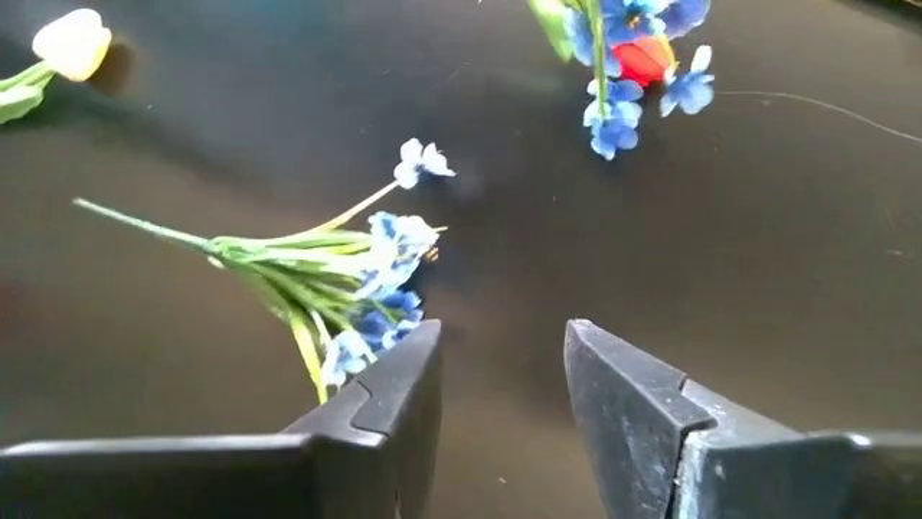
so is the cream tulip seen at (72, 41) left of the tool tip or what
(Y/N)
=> Y.
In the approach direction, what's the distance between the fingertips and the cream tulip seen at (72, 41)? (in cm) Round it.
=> 27 cm.
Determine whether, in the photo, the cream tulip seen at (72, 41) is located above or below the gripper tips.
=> Above.
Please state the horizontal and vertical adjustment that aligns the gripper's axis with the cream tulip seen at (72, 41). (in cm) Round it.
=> Left by 29 cm; up by 9 cm.
